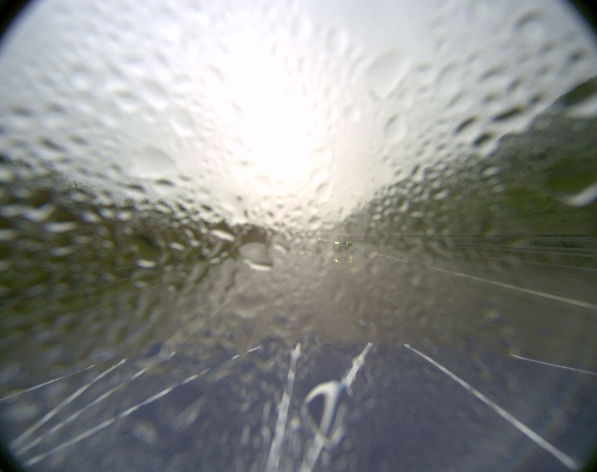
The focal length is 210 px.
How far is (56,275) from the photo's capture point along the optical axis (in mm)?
7828

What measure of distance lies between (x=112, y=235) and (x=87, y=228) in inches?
45.1

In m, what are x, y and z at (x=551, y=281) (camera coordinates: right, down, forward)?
(10.42, 1.80, 8.66)

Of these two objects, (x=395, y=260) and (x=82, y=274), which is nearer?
(x=82, y=274)

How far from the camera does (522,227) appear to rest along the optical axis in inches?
1269

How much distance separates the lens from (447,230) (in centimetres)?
4964

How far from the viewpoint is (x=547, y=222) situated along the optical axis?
29.3 meters

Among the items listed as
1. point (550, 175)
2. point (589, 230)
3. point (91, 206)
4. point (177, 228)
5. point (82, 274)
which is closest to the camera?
point (82, 274)

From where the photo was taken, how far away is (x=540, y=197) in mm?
36388

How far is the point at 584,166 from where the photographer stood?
40.0 m

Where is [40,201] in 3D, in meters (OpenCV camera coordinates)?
(-13.12, -1.88, 10.61)

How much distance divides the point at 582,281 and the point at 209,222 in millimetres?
37530

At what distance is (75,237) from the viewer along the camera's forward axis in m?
10.6

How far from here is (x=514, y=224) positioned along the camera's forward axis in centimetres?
3358

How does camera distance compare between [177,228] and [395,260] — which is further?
[177,228]

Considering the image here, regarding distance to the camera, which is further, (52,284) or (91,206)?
(91,206)

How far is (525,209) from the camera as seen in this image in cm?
3469

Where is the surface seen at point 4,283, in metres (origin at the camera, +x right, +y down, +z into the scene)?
(-9.13, 1.39, 6.49)

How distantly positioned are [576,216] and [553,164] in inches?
1247

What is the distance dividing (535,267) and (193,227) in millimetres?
29347

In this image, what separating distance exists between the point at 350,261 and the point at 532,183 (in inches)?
2407

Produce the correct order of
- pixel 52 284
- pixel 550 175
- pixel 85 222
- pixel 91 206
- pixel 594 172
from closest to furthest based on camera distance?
pixel 52 284 < pixel 85 222 < pixel 91 206 < pixel 594 172 < pixel 550 175

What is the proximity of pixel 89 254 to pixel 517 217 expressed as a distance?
53.2 m
